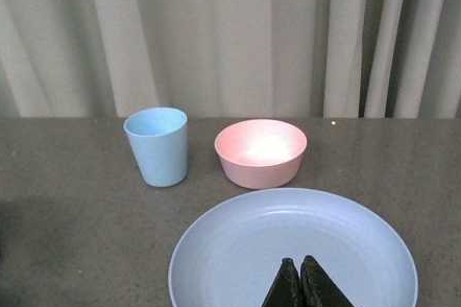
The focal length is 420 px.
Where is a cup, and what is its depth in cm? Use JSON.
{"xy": [165, 154], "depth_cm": 49.8}
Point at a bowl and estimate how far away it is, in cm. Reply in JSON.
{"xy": [260, 151], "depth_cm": 58.4}
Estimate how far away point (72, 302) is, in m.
0.385
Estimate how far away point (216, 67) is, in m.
0.671
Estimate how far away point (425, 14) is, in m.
0.587
